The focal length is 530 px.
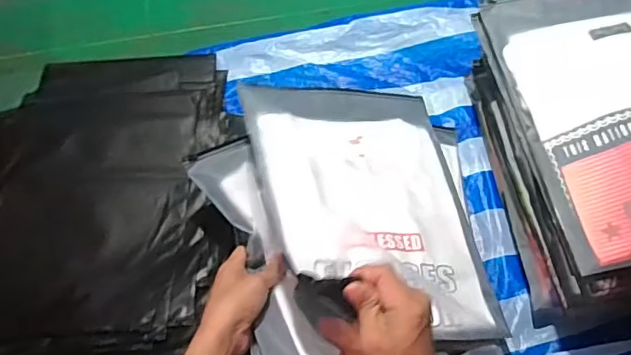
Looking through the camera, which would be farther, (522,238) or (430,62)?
(430,62)

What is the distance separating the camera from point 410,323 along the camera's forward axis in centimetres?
42.1

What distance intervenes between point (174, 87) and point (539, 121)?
0.51 m

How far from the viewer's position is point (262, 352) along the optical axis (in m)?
0.55

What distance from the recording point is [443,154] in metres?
0.68

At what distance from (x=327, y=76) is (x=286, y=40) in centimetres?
8.3

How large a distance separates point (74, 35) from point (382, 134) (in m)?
0.55

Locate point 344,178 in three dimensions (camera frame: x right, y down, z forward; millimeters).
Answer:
(35, 2, 586)

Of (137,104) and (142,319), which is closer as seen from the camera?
(142,319)

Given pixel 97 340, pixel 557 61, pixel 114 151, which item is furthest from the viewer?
pixel 114 151

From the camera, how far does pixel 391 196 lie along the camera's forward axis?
1.972ft

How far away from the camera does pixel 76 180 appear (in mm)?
737

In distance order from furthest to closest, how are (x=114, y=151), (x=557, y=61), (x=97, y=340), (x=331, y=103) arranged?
(x=114, y=151) > (x=331, y=103) > (x=97, y=340) > (x=557, y=61)

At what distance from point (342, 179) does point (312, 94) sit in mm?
142

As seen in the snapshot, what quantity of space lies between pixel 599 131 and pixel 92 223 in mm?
614

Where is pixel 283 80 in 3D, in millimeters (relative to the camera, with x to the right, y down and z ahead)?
(-42, -136, 775)

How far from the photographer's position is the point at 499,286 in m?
0.61

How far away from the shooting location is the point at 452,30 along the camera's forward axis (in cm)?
75.3

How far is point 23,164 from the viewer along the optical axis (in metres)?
0.75

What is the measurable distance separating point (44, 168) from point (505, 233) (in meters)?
0.61

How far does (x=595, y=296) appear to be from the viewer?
48.8 cm

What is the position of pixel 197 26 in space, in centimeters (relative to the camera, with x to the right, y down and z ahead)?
(-18.1, -23.7, 88.4)

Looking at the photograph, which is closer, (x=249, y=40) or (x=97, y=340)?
(x=97, y=340)
